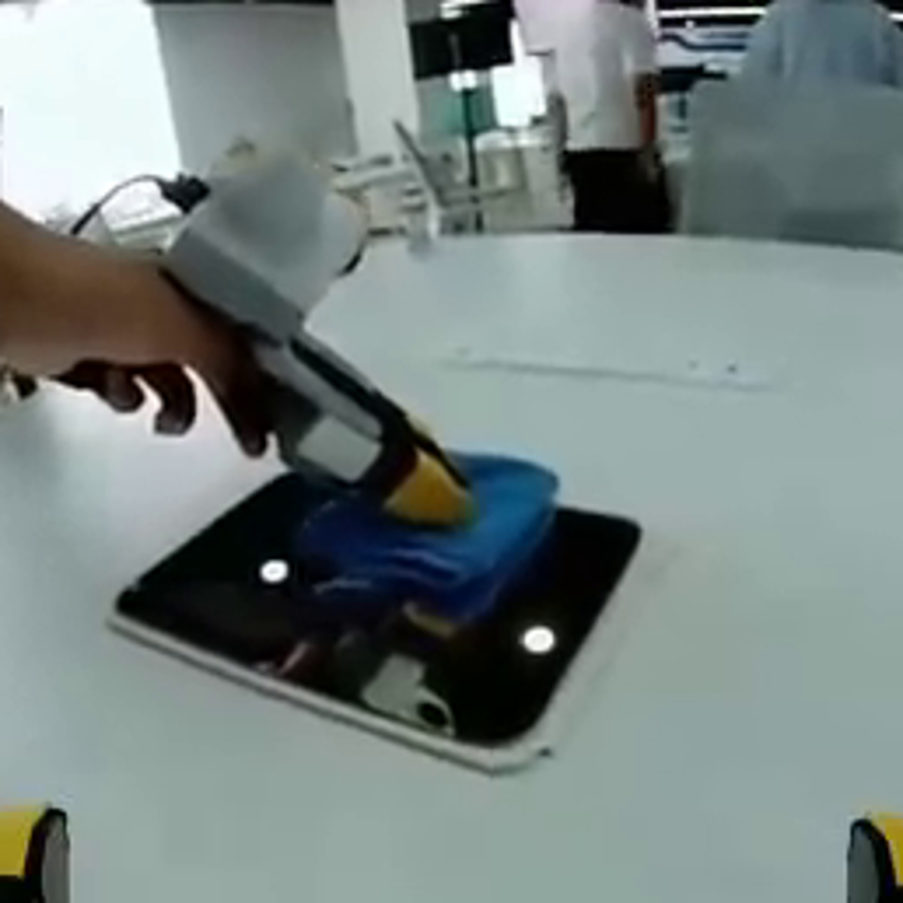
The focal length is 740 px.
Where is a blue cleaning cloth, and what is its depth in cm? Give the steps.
Position in the image: (376, 561)
Edges: (299, 540), (540, 540)
Apparent size = 540 - 299 = 241 px
True size: about 11.7 cm
Depth = focal length * true size / apparent size = 740 * 11.7 / 241 = 35.9 cm
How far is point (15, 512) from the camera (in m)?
0.490
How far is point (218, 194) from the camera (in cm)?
26.8
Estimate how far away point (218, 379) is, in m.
0.302
